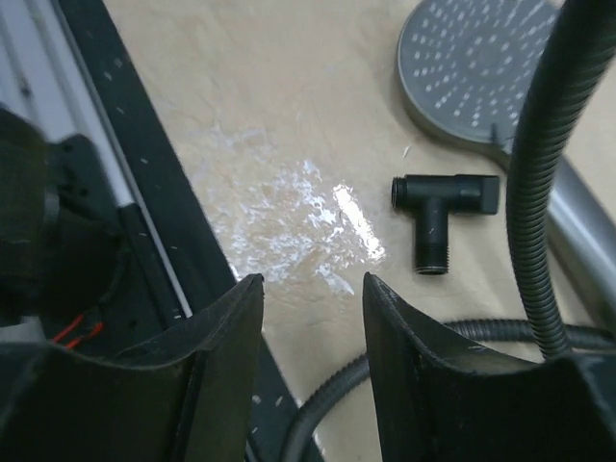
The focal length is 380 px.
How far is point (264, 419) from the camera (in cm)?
22.0
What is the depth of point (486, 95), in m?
0.240
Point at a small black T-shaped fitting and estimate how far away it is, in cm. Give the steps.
Pixel: (439, 207)
Edge pixels: (445, 175), (445, 272)
Span in pixels = 272 - 175 = 97 px
Real span ≈ 6.1 cm
Distance = focal length · real span / span in pixels = 380 · 6.1 / 97 = 23.9 cm
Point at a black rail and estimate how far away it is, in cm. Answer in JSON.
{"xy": [146, 258], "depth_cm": 24.9}
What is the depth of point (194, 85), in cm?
29.0
